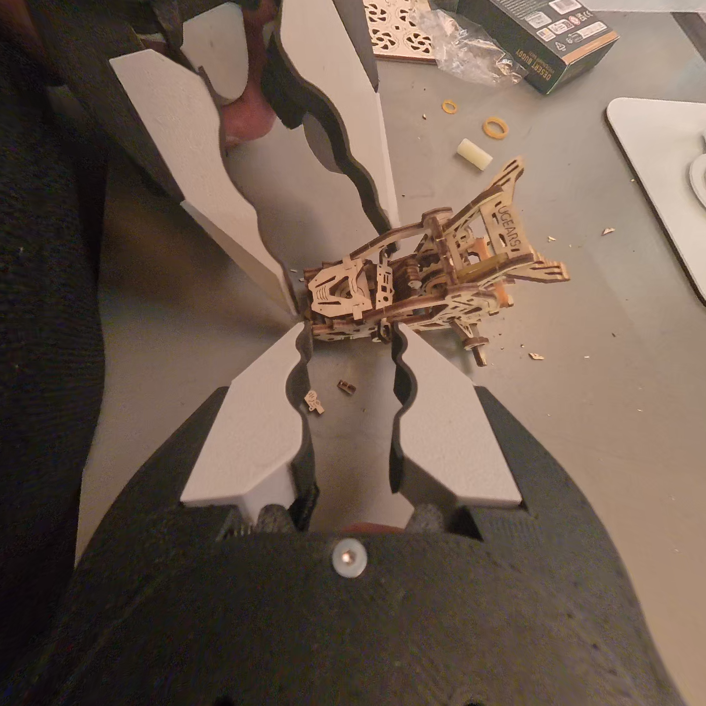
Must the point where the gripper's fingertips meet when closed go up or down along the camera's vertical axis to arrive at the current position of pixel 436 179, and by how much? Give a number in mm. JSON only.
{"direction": "up", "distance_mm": 111}

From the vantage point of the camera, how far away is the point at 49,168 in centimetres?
10.9

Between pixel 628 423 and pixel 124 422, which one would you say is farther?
pixel 628 423

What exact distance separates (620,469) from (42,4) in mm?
301

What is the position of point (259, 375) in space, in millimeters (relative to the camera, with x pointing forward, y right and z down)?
(97, -30, 7)

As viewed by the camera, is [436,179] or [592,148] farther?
[592,148]

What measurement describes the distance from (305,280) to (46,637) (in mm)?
177

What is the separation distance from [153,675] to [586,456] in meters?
0.204

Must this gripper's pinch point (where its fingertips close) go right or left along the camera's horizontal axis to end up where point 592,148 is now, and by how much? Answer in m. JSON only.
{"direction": "right", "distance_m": 0.203}

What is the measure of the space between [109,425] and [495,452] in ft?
0.525

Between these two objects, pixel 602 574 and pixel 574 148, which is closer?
pixel 602 574

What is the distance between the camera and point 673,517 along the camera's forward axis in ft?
0.536

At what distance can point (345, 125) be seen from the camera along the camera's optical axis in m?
0.120

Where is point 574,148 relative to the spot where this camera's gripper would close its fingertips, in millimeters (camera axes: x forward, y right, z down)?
(96, 186, -157)

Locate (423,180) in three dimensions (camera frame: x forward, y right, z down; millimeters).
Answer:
(212, 50, -123)

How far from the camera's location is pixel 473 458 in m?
0.071

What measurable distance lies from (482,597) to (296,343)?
0.294ft

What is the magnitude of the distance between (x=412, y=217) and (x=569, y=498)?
0.184m

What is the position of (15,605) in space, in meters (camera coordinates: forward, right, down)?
(0.106, -0.121, 0.091)

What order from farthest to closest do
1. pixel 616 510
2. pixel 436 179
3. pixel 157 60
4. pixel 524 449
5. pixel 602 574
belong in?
pixel 436 179 > pixel 616 510 > pixel 157 60 > pixel 524 449 > pixel 602 574

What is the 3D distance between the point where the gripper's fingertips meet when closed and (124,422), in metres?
0.117

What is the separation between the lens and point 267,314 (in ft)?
0.538

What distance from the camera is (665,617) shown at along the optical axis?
147 millimetres

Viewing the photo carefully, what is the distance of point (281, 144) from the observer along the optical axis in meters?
0.201

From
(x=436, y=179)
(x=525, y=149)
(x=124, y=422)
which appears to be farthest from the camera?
(x=525, y=149)

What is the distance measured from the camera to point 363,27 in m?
0.111

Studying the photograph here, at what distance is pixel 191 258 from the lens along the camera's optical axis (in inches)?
6.56
